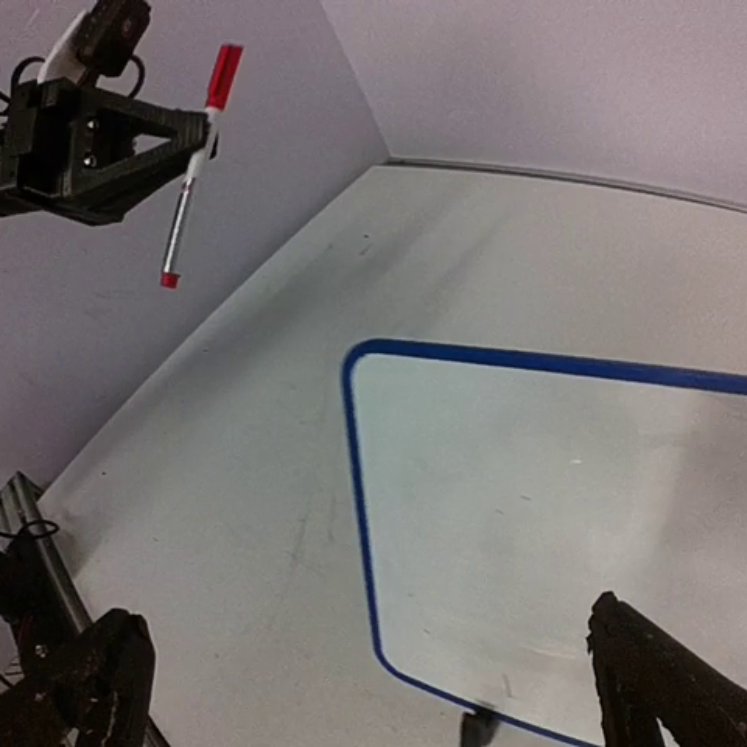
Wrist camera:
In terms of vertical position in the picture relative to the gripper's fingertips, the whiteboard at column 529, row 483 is further up.
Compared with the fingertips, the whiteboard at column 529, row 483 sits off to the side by 0.06 meters right.
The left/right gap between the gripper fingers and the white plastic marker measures 0.07 meters left.
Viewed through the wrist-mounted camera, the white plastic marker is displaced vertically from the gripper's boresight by 0.13 meters up.
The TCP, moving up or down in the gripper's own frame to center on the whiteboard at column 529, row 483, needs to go 0.04 meters down.
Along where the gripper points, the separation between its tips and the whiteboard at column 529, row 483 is 0.10 meters.
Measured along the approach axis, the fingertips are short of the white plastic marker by 0.23 meters.
